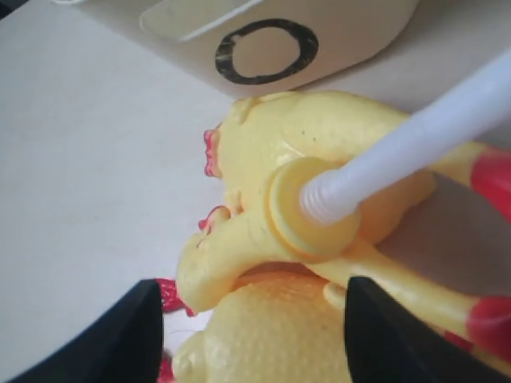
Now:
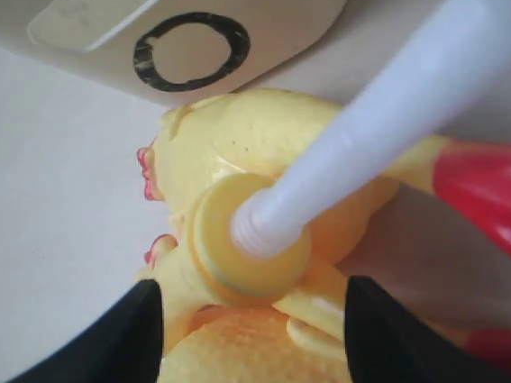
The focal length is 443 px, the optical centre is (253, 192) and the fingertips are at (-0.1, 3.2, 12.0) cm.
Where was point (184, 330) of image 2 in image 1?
[231, 286]
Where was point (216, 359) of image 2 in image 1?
[263, 307]
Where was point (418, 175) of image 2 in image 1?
[459, 170]
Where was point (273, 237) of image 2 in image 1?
[337, 206]
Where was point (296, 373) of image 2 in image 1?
[330, 325]
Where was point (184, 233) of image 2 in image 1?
[259, 199]
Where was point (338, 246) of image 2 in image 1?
[377, 232]
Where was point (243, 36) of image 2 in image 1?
[314, 43]
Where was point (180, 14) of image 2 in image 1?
[267, 19]
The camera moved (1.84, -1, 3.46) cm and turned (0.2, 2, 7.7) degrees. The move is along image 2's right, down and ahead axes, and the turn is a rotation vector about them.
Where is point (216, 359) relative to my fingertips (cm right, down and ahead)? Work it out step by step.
Same point in image 1: (263, 307)
Lens distortion: small
Corrected for the turn = (263, 307) rotated by (-0.2, -2, -7.7) degrees = (263, 307)
Shift in y = 307 - 359 = -52 px
Pixels from centre = 307 - 192 = 115 px
Depth = (focal length * move down - pixels from centre * move ahead) / shift = (443 * (-1) - 115 * 3.46) / (-52) = (-443 - 397.9) / (-52) = -840.9 / (-52) = 16.2 cm
Right of the camera = (x - centre x) * depth / focal length = (216 - 253) * 16.2 / 443 = -1.4 cm
Down from the camera = (y - centre y) * depth / focal length = (359 - 192) * 16.2 / 443 = 6.1 cm
From the fingertips = (right, down, depth) - fingertips = (-1.4, 6.1, 16.2) - (-0.1, 3.2, 12.0) = (-1.3, 2.9, 4.2) cm
Is that point where the fingertips would close? no
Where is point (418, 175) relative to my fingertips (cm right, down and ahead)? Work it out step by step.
Same point in image 1: (459, 170)
Lens distortion: small
Corrected for the turn = (459, 170) rotated by (-0.2, -2, -7.7) degrees = (436, 146)
Shift in y = 146 - 175 = -29 px
Pixels from centre = 146 - 192 = -46 px
Depth = (focal length * move down - pixels from centre * move ahead) / shift = (443 * (-1) - (-46) * 3.46) / (-29) = (-443 - (-159.16)) / (-29) = -283.84 / (-29) = 9.8 cm
Right of the camera = (x - centre x) * depth / focal length = (418 - 253) * 9.8 / 443 = 3.7 cm
Down from the camera = (y - centre y) * depth / focal length = (175 - 192) * 9.8 / 443 = -0.4 cm
From the fingertips = (right, down, depth) - fingertips = (3.7, -0.4, 9.8) - (-0.1, 3.2, 12.0) = (3.8, -3.6, -2.2) cm
Is that point where the fingertips would close? no
